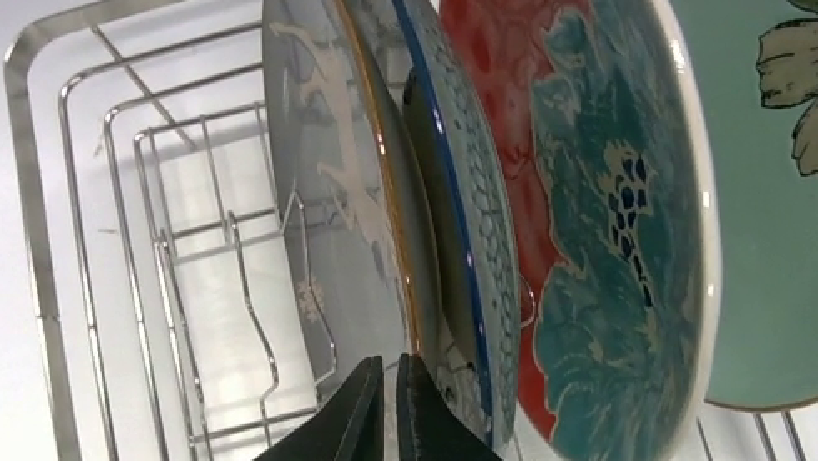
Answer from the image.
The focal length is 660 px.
Does the end effector need a leftward or rightward shift to align with the mint green plate at 805,0?
(A) left
(B) right
Answer: (B)
How far away along the pointing direction is the mint green plate at 805,0 from the gripper fingertips?
(A) 12.3cm
(B) 6.7cm
Answer: (A)
Which one's closer to the fingers, the rack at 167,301 or the blue-white floral plate at 394,12?
(A) the blue-white floral plate
(B) the rack
Answer: (A)
